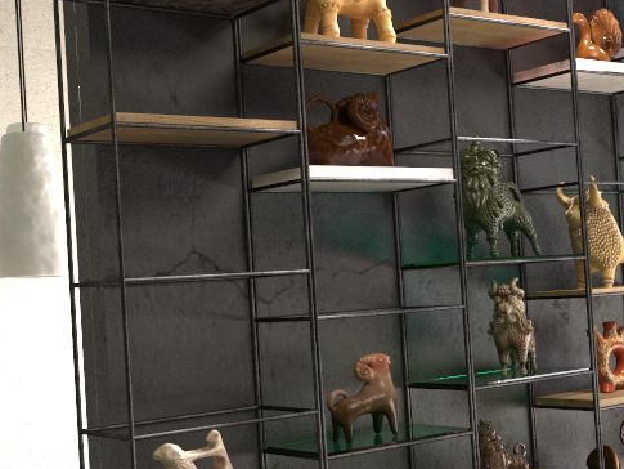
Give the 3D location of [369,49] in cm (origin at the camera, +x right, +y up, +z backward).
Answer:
(15, 47, -290)

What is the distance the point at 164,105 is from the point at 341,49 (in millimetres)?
467

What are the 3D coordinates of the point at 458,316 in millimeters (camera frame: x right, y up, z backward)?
(437, -243, -3367)

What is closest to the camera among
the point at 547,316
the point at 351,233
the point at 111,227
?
the point at 111,227

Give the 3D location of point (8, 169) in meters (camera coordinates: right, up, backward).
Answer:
(-0.70, 0.15, -2.68)

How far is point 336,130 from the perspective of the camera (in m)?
2.92

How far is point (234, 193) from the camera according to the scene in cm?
295

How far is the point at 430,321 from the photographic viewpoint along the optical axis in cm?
330

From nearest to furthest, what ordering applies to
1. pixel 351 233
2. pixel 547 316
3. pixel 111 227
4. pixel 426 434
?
1. pixel 111 227
2. pixel 426 434
3. pixel 351 233
4. pixel 547 316

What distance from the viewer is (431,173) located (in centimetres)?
300

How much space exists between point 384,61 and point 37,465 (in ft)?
4.46

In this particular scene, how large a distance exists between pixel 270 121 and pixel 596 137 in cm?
151

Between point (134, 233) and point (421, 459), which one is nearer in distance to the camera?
point (134, 233)

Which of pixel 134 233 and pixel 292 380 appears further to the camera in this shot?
pixel 292 380

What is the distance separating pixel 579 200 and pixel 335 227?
2.48 ft

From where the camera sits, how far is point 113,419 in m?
2.71

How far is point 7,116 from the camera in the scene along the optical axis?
8.82 ft

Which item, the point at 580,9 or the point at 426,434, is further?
the point at 580,9

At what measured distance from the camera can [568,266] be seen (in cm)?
366

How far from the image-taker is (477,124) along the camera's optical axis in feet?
11.4

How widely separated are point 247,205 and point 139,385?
1.78ft

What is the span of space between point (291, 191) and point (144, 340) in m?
0.58

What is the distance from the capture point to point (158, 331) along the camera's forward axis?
110 inches
